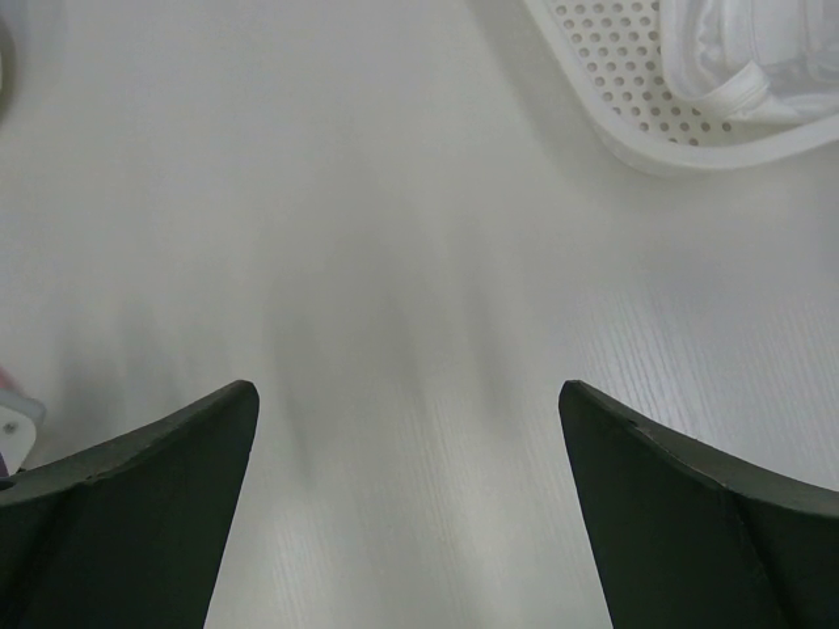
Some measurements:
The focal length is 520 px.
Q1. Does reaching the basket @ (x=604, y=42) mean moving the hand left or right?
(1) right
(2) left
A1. 1

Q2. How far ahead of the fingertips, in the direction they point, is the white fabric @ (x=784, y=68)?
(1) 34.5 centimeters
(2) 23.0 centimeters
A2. 2

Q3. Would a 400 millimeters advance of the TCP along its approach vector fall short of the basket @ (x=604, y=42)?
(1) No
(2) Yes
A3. 1

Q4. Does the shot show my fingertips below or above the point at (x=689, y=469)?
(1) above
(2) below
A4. 1

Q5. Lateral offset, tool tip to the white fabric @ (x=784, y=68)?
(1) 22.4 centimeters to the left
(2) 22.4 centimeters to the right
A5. 2

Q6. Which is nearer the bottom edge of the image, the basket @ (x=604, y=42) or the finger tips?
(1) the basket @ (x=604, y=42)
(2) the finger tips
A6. 2

